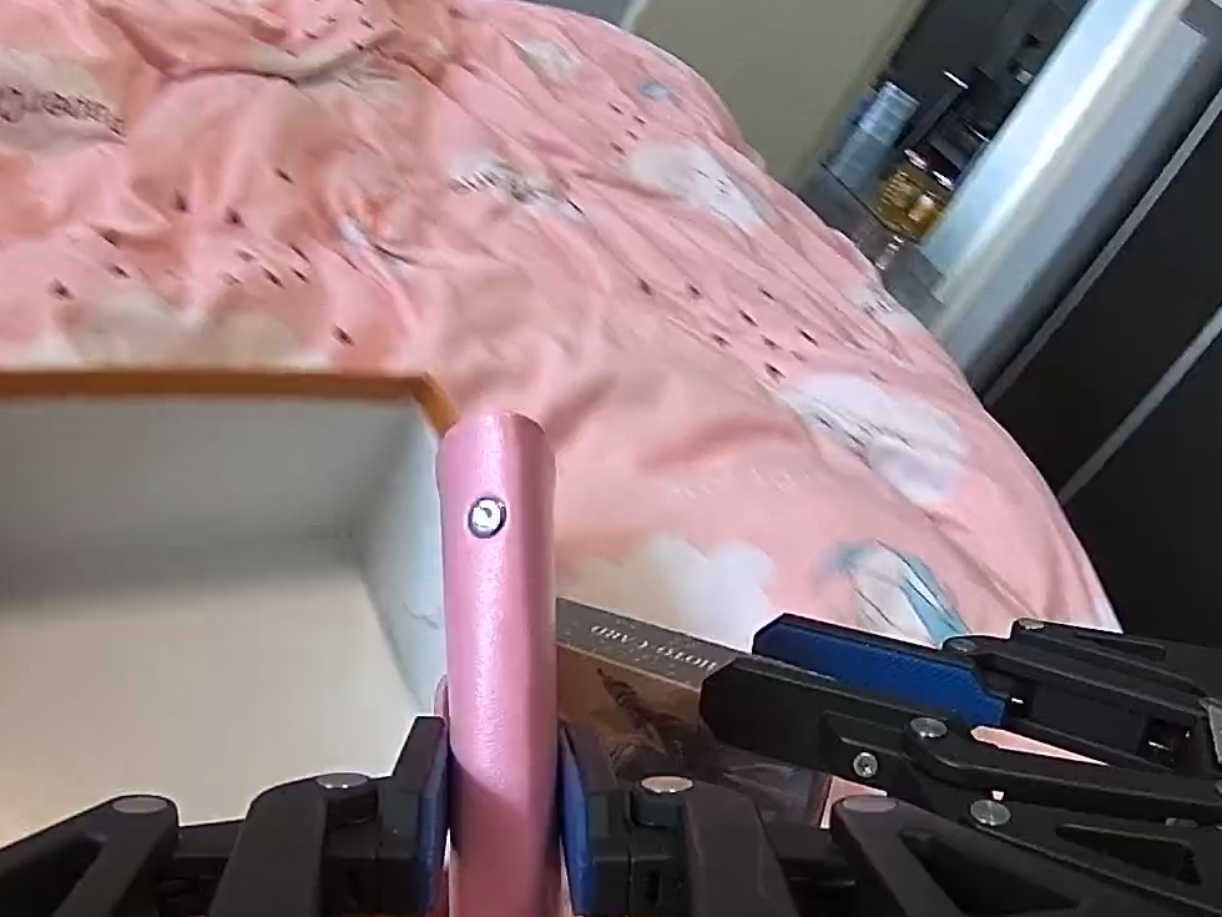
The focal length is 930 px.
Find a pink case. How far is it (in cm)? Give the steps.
Pixel: (494, 468)
Opposite edges: (447, 709), (554, 707)
Apparent size = sqrt((554 - 447)^2 + (709 - 707)^2) = 107 px
Physical size ≈ 1.5 cm
Distance = focal length * physical size / apparent size = 930 * 1.5 / 107 = 13.0 cm
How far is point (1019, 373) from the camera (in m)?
1.964
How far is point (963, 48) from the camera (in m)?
4.038
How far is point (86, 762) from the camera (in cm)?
34.6
